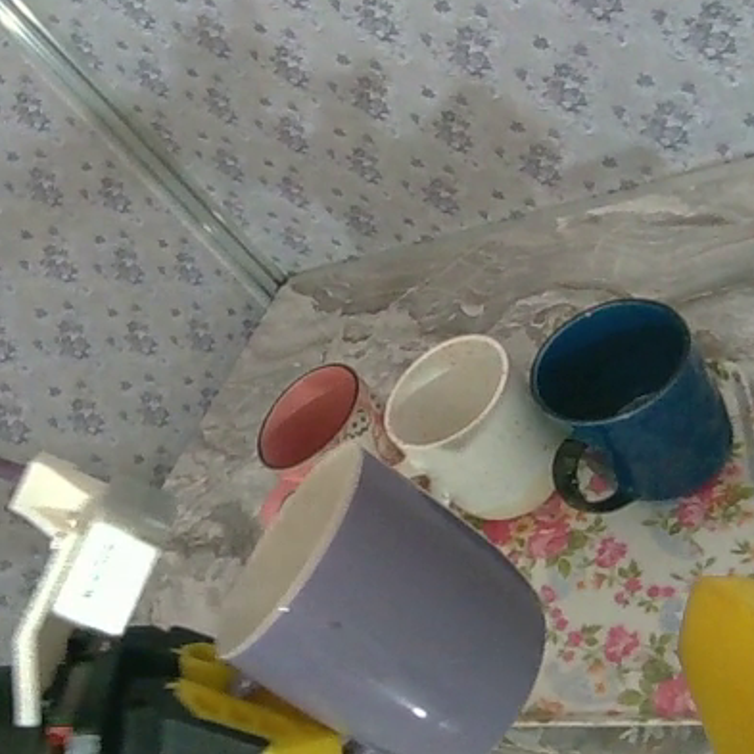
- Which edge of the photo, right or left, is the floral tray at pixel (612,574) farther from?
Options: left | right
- left
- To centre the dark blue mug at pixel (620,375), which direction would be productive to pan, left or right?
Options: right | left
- right
